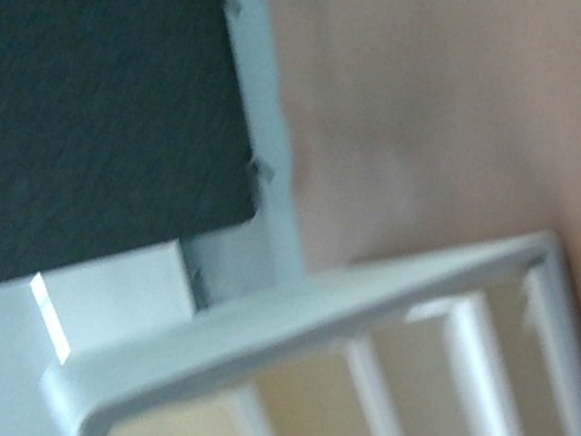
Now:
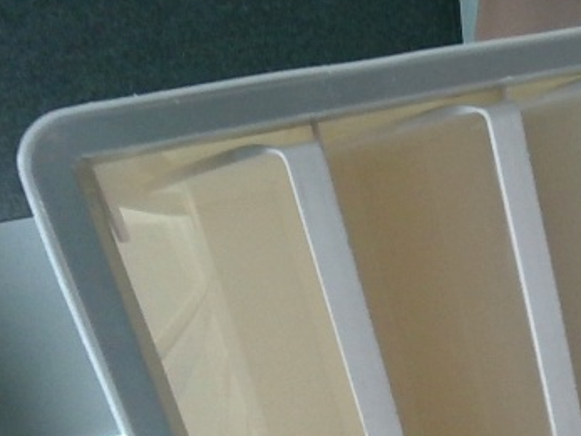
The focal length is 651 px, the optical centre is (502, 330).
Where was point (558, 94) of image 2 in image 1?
[389, 321]
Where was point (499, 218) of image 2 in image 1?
[362, 404]
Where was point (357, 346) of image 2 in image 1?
out of view
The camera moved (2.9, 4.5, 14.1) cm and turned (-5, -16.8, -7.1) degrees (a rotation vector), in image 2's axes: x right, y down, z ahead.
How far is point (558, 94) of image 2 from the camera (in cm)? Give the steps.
Match in image 1: (389, 321)
Lens distortion: small
With the camera's turn undone = (389, 321) rotated by (5, 16.8, 7.1) degrees = (586, 262)
Parallax in y = 262 − 94 = 168 px
Pixels from centre = 262 − 330 = -68 px
Depth = (focal length × move down − pixels from centre × move ahead) / parallax = (651 × 4.5 − (-68) × 14.1) / 168 = (2929.5 − (-958.8)) / 168 = 3888.3 / 168 = 23.1 cm
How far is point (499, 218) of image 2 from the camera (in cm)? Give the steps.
Match in image 1: (362, 404)
Lens distortion: small
With the camera's turn undone = (362, 404) rotated by (5, 16.8, 7.1) degrees = (551, 340)
Parallax in y = 340 − 218 = 122 px
Pixels from centre = 340 − 330 = 10 px
Depth = (focal length × move down − pixels from centre × move ahead) / parallax = (651 × 4.5 − 10 × 14.1) / 122 = (2929.5 − 141) / 122 = 2788.5 / 122 = 22.9 cm
